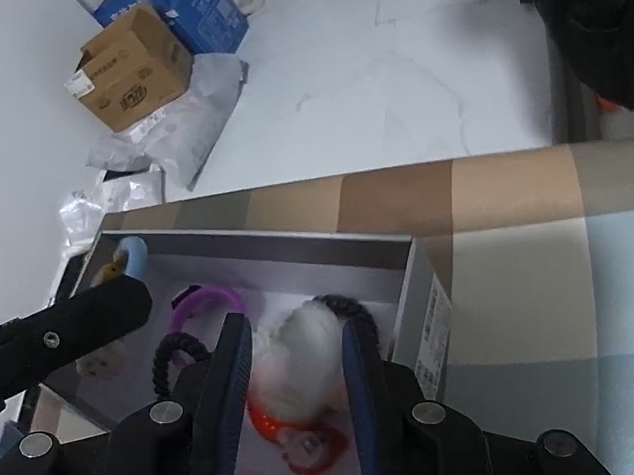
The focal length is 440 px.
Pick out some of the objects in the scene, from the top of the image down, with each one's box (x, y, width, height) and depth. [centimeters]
brown cardboard box: [66, 4, 125, 128]; 97.0 cm
white plastic bag: [122, 53, 123, 135]; 99.9 cm
white plastic bag: [87, 122, 64, 50]; 107.2 cm
white plastic bag: [59, 170, 105, 77]; 100.5 cm
purple hair tie: [167, 286, 81, 47]; 23.2 cm

